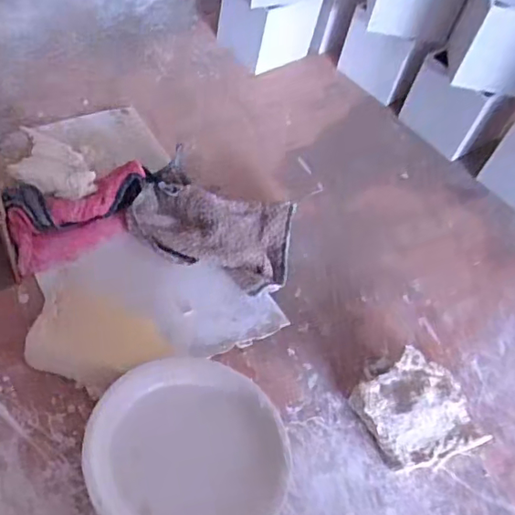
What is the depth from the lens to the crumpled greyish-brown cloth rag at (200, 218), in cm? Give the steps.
Opposite edges: (126, 212), (287, 272)
Actual size across the view ≈ 20.9 cm
Apparent size = sqrt((287 - 126)^2 + (272 - 212)^2) = 172 px
Focal length ≈ 550 px
Distance = focal length * actual size / apparent size = 550 * 20.9 / 172 = 66.8 cm
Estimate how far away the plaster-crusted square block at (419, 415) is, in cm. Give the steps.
Opposite edges: (405, 346), (468, 450)
Actual size across the view ≈ 12.2 cm
Apparent size = sqrt((468 - 405)^2 + (450 - 346)^2) = 122 px
Distance = focal length * actual size / apparent size = 550 * 12.2 / 122 = 55.0 cm
